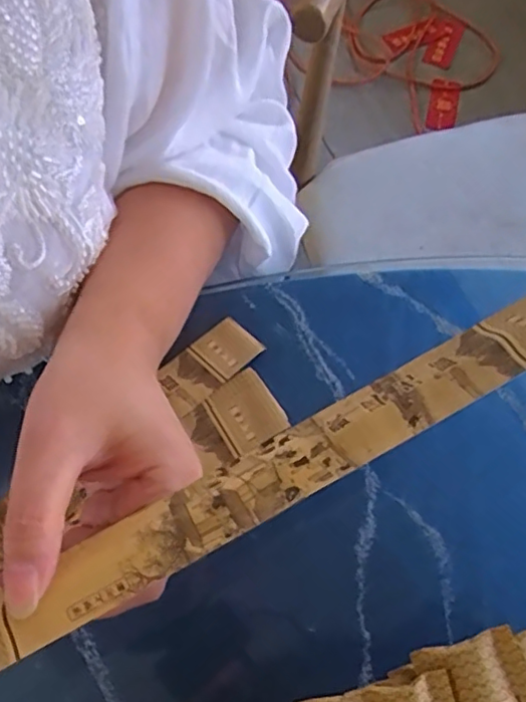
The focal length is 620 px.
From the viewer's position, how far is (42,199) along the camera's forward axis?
0.805 feet

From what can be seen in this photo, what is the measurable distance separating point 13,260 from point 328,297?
18.5 centimetres

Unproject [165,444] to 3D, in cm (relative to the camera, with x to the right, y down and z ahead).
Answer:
(-3.5, 3.4, 21.9)

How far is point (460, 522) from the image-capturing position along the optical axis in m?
0.31

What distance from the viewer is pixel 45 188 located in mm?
244

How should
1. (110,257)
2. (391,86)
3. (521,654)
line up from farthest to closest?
(391,86), (110,257), (521,654)

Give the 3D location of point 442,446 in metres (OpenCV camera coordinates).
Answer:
(0.098, 0.053, 0.335)

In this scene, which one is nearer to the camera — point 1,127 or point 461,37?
point 1,127

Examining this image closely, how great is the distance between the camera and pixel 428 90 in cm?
160.0

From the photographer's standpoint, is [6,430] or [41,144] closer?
[41,144]

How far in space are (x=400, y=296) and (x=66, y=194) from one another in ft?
0.66

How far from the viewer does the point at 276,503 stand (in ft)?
0.64

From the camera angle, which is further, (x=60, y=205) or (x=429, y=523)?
(x=429, y=523)

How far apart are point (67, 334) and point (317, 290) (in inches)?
6.69

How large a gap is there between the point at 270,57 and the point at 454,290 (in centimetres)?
16.9

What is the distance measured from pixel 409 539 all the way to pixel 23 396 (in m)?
0.22

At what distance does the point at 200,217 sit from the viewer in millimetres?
328

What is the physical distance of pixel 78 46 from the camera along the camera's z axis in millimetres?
228

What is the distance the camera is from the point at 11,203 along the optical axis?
23.9 centimetres

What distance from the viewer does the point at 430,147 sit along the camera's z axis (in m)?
0.87

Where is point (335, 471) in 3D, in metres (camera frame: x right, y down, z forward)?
(0.024, 0.039, 0.197)

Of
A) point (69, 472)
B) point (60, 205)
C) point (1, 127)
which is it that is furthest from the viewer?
point (60, 205)

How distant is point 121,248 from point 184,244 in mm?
33
